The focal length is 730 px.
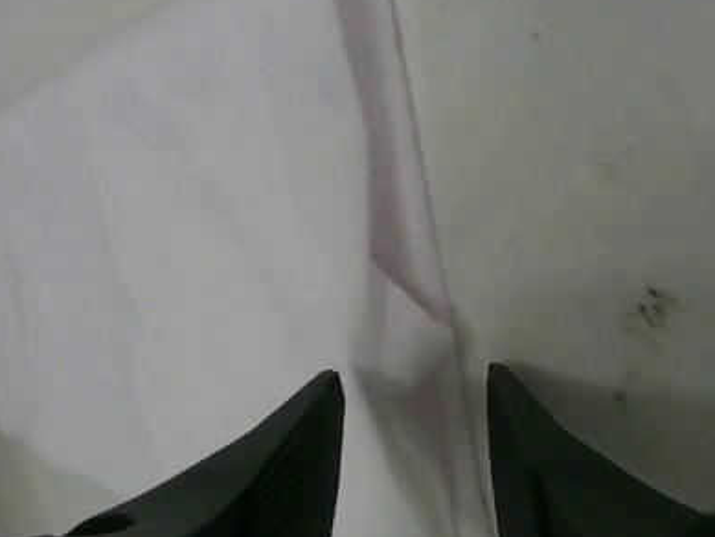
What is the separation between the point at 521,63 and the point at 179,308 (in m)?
0.157

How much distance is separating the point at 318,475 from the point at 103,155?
7.33 inches

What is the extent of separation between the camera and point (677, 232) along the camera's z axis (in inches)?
4.43

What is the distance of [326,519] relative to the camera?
0.126 meters

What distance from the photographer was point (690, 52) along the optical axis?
0.106 meters

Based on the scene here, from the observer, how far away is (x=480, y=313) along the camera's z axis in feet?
0.485

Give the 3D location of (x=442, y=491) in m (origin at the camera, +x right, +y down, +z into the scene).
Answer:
(0.020, 0.052, 0.167)

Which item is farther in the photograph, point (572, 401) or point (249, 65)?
point (249, 65)

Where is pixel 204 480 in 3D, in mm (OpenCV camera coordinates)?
(-19, 27, 93)

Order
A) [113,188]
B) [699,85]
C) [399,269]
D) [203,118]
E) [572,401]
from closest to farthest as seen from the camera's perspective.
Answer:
[699,85] → [572,401] → [399,269] → [203,118] → [113,188]

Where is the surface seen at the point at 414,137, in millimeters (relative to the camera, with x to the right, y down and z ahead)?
(12, -28, 153)

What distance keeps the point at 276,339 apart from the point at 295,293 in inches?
0.72

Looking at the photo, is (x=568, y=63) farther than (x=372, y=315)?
No

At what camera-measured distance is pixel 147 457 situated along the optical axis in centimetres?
29.5

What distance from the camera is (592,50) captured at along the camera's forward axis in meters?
0.118

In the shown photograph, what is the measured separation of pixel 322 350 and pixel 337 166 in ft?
0.163

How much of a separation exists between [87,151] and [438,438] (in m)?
0.184

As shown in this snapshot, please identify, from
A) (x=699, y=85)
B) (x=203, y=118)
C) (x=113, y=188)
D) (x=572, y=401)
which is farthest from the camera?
(x=113, y=188)

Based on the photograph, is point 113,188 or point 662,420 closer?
point 662,420

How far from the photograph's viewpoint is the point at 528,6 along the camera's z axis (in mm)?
126

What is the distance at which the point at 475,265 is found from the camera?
0.481 feet

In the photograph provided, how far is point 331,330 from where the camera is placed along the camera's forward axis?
0.187 m

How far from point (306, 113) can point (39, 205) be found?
0.648ft
